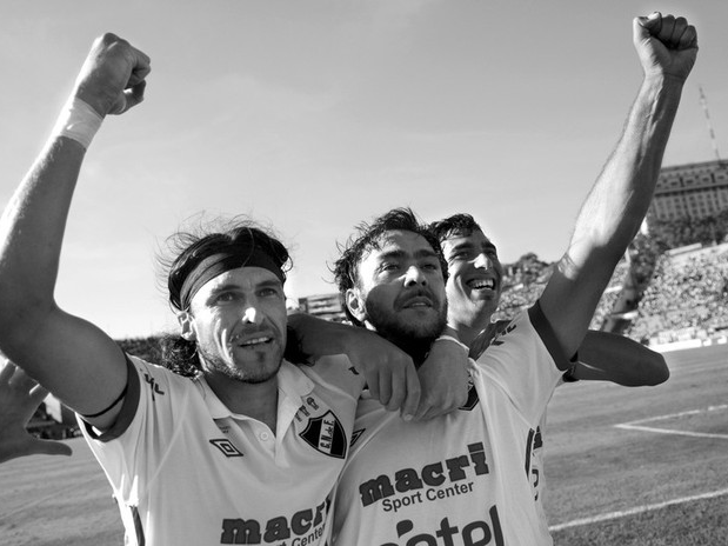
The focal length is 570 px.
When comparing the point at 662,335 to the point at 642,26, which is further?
the point at 662,335

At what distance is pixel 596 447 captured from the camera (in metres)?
9.06

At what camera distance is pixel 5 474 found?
16.3 metres

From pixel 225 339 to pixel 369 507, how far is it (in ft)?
2.71

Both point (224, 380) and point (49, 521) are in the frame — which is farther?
point (49, 521)

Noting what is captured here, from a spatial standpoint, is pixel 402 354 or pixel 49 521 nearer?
pixel 402 354

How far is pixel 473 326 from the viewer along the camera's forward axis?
139 inches

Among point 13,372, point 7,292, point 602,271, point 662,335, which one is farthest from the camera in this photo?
point 662,335

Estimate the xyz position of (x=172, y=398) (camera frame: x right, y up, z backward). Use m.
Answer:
(-0.69, -0.45, -2.08)

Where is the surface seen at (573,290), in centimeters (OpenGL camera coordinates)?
(80, -7, -214)

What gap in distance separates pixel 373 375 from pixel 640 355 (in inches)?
62.0

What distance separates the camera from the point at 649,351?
293cm

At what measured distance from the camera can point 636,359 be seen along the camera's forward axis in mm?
2828

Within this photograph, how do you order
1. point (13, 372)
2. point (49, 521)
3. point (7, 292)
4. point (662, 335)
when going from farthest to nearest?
1. point (662, 335)
2. point (49, 521)
3. point (13, 372)
4. point (7, 292)

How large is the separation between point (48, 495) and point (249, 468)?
11.7m

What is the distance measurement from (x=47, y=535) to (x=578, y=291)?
28.2 ft

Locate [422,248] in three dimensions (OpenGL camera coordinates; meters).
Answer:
(0.29, 0.12, -2.75)

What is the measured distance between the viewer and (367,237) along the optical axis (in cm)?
300

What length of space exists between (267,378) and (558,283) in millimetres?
1178

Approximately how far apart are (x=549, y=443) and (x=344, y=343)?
8.78m

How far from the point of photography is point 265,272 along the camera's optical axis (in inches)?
94.4

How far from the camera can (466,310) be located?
138 inches

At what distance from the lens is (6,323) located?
1.59 metres
